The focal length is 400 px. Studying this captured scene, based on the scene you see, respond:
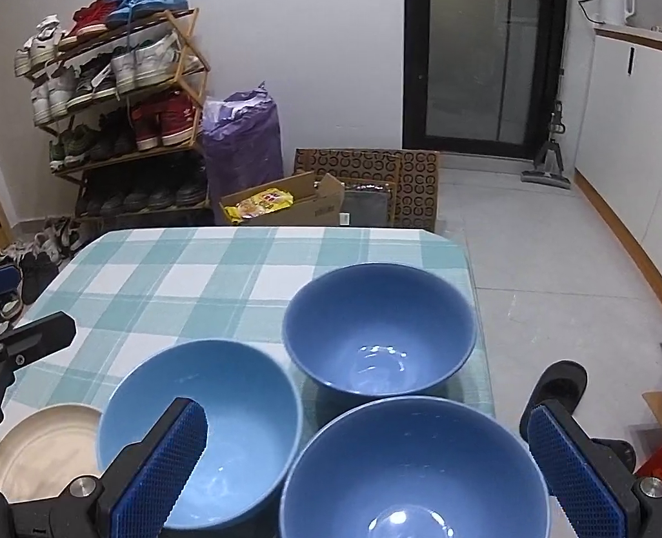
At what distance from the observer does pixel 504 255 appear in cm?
132.0

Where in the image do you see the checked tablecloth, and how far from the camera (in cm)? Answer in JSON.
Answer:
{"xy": [195, 273], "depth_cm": 56.7}

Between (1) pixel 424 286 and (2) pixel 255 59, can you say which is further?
(2) pixel 255 59

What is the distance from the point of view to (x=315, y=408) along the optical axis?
1.209 ft

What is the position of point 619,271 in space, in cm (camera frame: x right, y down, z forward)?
(106.5, -0.6, 119.3)

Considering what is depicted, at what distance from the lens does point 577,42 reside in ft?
4.602

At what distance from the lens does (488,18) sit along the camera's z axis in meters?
1.486

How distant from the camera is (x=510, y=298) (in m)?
1.128

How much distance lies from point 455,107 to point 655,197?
1.063m

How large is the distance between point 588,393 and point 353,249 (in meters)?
0.735

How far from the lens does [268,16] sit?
1084 mm

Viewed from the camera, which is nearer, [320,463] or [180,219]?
[320,463]

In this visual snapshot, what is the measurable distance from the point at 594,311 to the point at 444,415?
107.5cm

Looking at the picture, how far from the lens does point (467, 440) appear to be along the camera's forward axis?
0.257 metres

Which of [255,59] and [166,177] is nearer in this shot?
[255,59]

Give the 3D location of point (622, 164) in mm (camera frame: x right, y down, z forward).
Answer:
(1198, -463, 1287)

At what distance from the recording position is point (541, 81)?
5.216ft

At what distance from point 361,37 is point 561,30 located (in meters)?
1.102
